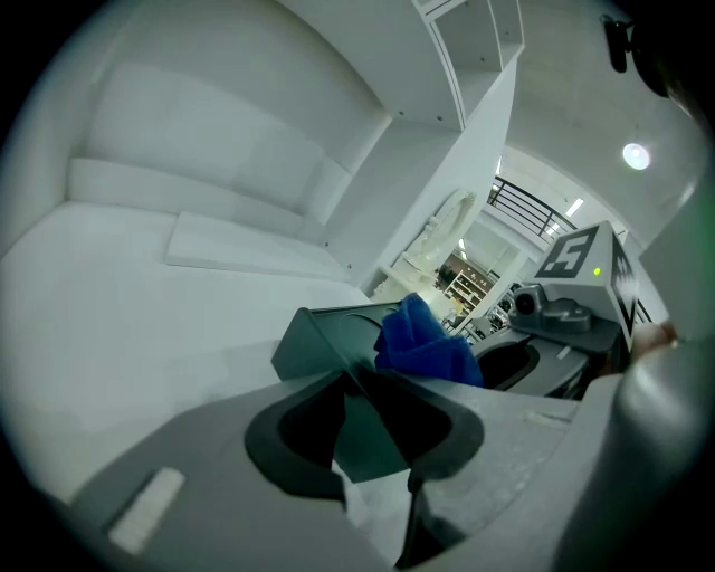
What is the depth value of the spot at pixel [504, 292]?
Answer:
It's roughly 2687 mm from the lens.
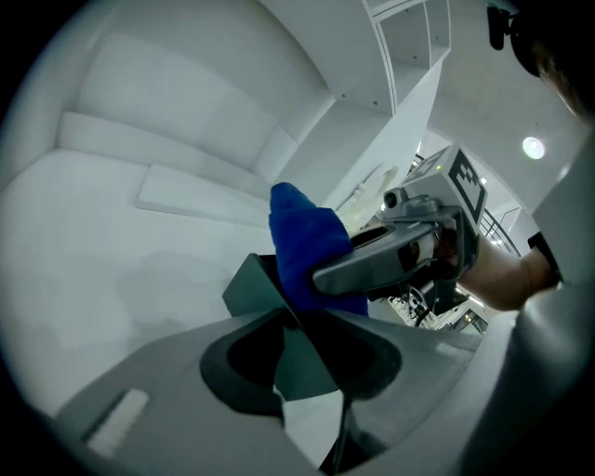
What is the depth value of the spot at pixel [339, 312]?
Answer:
It's roughly 84 mm from the lens.
